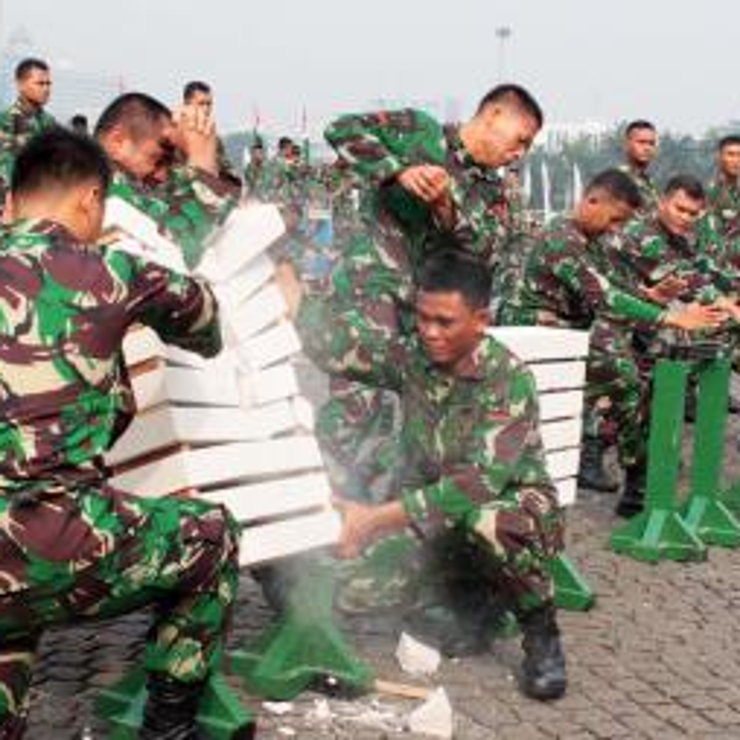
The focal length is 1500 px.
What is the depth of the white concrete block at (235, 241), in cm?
397.5
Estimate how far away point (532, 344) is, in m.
5.533
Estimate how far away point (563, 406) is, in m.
5.697
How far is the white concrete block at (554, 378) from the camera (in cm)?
566.8
